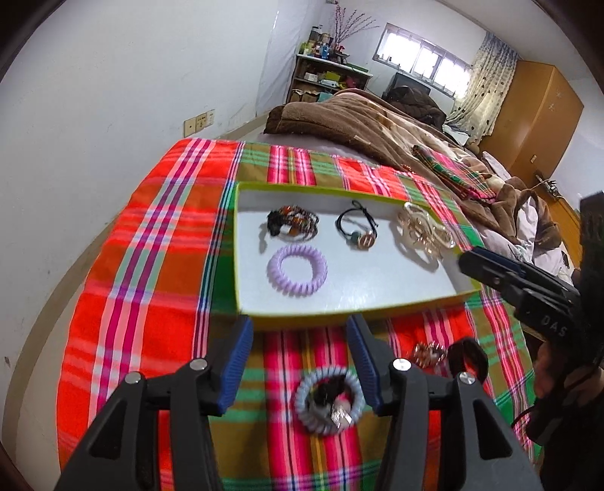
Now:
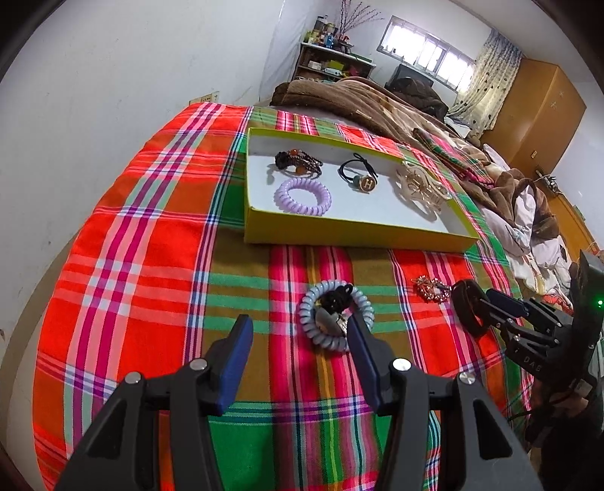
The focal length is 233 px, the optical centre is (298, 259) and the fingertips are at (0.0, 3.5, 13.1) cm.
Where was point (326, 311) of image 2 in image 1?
[318, 406]
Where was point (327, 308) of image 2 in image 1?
[320, 401]
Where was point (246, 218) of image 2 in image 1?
[237, 304]
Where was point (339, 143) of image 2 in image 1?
[337, 191]
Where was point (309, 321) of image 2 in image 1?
[303, 412]
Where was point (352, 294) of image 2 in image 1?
[345, 380]
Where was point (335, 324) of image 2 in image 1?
[327, 418]
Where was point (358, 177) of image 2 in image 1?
[356, 233]
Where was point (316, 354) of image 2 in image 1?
[310, 437]
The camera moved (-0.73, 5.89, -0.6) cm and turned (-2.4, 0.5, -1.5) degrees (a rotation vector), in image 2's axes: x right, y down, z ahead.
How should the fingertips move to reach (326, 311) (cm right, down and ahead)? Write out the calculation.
Match in image 1: (318, 406)
Lens distortion: too large to triangulate
Depth by eye ≈ 13.6 cm
Right of the camera = (x − centre x) × depth / focal length = (326 − 298) × 13.6 / 233 = 1.6 cm
Down from the camera = (y − centre y) × depth / focal length = (311 − 259) × 13.6 / 233 = 3.0 cm
Offset = (right, down, depth) − fingertips = (1.6, 3.0, 13.6) − (0.0, 3.5, 13.1) = (1.6, -0.5, 0.5) cm
Between the fingers? maybe
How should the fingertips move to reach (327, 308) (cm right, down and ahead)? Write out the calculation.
Match in image 1: (320, 401)
Lens distortion: too large to triangulate
Depth by eye ≈ 14.1 cm
Right of the camera = (x − centre x) × depth / focal length = (327 − 298) × 14.1 / 233 = 1.8 cm
Down from the camera = (y − centre y) × depth / focal length = (308 − 259) × 14.1 / 233 = 3.0 cm
Offset = (right, down, depth) − fingertips = (1.8, 3.0, 14.1) − (0.0, 3.5, 13.1) = (1.8, -0.5, 1.0) cm
Between the fingers? maybe
